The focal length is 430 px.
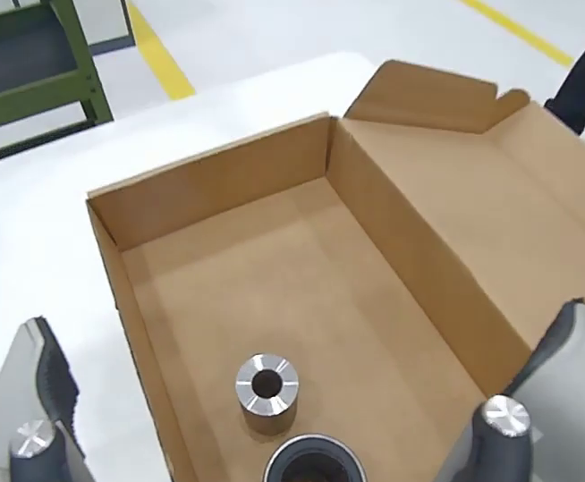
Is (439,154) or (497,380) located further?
(439,154)

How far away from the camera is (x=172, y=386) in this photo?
0.960 feet

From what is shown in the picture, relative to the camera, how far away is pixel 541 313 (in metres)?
0.258

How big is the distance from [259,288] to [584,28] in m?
2.107

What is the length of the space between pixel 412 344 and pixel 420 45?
166.6cm

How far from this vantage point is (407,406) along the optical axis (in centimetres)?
27.9

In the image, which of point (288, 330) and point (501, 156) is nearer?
point (288, 330)

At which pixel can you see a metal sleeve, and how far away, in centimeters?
[267, 391], 25.3 centimeters

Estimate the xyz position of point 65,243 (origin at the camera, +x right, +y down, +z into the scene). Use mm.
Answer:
(-203, 3, 377)

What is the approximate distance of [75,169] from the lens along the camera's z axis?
1.416ft

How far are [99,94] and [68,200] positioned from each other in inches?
19.93

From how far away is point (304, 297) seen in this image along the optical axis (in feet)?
1.091

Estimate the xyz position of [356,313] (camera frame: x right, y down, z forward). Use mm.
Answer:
(46, 56, 323)

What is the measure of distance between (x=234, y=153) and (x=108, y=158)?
0.167m

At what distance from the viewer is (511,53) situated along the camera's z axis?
167.0cm

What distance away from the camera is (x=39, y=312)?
33.5cm

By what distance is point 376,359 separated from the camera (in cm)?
30.1

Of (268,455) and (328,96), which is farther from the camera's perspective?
(328,96)
